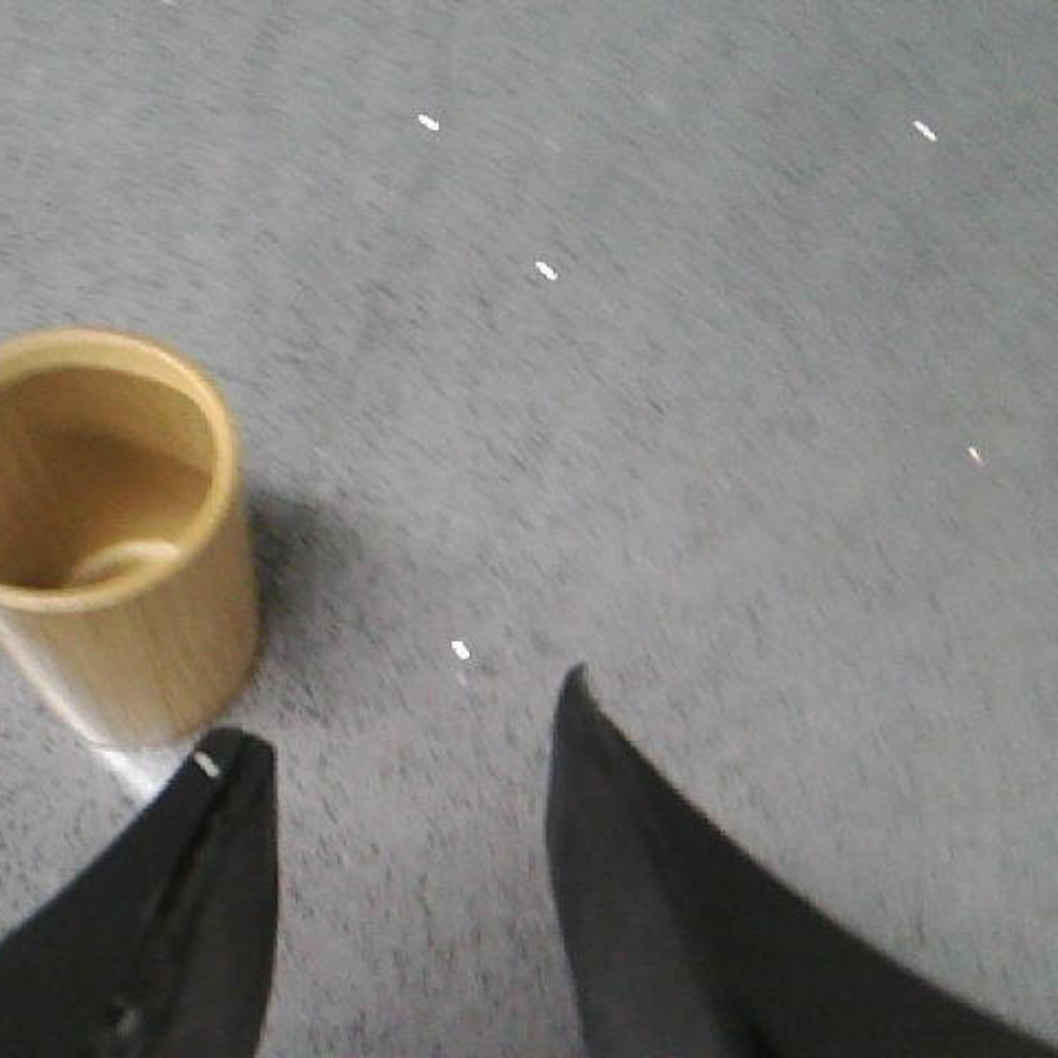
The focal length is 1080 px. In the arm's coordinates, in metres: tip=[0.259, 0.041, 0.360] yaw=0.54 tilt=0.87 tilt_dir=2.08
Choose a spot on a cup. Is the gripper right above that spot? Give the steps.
Cup: pixel (67, 479)
Going straight down, the gripper lands at: (385, 1012)
Gap right in the image ≈ -0.098 m
Gap up in the image ≈ 0.146 m
Image right, in the arm's axes = (cos(yaw), sin(yaw)) = (cos(0.54), sin(0.54)) = (0.858, 0.514)
Image up, in the arm's axes = (-sin(yaw), cos(yaw)) = (-0.514, 0.858)
Move = gap right * image right + gap up * image up = -0.098 * (0.858, 0.514) + 0.146 * (-0.514, 0.858) = (-0.159, 0.075) m
New position = tip + move = (0.259, 0.041) + (-0.159, 0.075) = (0.100, 0.116) m
Distance to move = sqrt((-0.159)^2 + 0.075^2) = 0.176 m
Lined up (within 0.02 m)? 0.176 >= 0.02, so no
